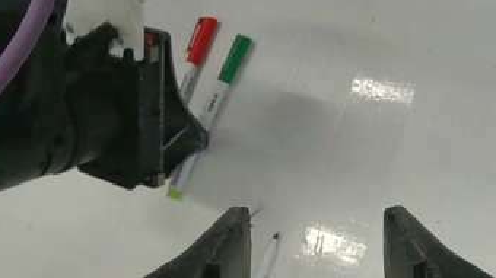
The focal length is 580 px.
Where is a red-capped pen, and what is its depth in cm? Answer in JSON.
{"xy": [202, 37], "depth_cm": 46.4}
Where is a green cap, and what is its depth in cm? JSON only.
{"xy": [241, 47], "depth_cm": 45.3}
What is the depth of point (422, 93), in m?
0.406
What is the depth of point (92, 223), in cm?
46.9
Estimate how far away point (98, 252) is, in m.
0.461
